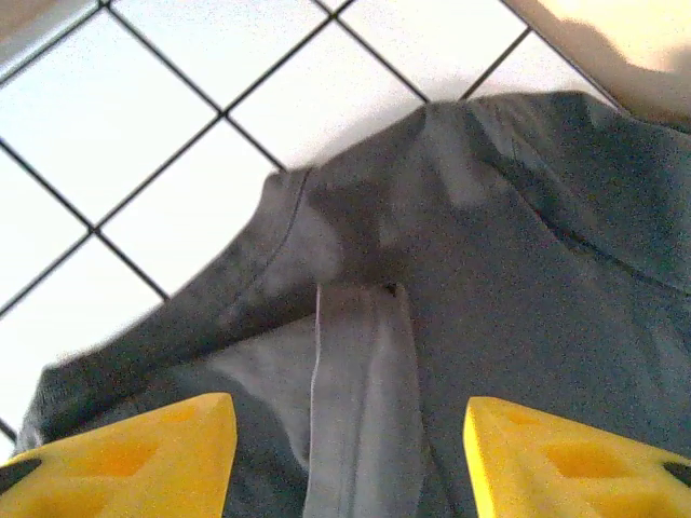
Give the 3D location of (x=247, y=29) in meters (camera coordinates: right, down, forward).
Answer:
(-0.061, -0.147, 0.268)

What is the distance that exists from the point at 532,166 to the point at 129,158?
9.91 inches

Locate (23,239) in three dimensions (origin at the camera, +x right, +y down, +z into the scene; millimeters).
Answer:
(-175, -12, 231)

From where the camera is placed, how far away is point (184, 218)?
245mm

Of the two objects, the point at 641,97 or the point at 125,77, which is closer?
the point at 125,77

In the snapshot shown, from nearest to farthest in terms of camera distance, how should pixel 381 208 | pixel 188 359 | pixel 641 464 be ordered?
pixel 641 464, pixel 188 359, pixel 381 208

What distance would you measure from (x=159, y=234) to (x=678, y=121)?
0.35 m

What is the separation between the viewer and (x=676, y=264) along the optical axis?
281 millimetres

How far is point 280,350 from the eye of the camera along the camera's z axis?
240 millimetres

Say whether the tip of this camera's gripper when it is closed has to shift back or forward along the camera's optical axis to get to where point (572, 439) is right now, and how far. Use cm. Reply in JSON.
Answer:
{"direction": "back", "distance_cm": 2.2}

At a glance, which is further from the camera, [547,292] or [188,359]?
[547,292]

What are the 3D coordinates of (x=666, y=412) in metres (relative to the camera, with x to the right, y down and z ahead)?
(0.204, 0.095, 0.267)

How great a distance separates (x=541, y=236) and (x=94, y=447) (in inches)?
10.60

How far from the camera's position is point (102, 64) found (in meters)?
0.25

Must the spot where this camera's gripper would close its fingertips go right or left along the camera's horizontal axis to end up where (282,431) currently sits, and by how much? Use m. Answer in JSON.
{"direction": "left", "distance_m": 0.035}

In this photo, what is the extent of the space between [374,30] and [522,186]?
141mm

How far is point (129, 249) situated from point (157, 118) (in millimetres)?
80

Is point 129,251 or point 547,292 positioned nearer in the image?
point 129,251

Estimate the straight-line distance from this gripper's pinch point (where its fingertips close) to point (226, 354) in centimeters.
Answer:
15.8

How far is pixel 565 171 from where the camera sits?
0.28m

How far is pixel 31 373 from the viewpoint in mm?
222

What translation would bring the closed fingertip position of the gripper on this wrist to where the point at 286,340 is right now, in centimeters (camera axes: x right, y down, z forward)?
(-3.4, 1.0, 14.8)

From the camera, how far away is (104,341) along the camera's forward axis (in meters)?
0.23

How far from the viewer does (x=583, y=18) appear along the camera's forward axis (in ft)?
0.93

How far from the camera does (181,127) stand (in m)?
0.25

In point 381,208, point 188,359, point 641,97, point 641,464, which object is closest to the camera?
point 641,464

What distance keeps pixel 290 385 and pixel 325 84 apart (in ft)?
0.61
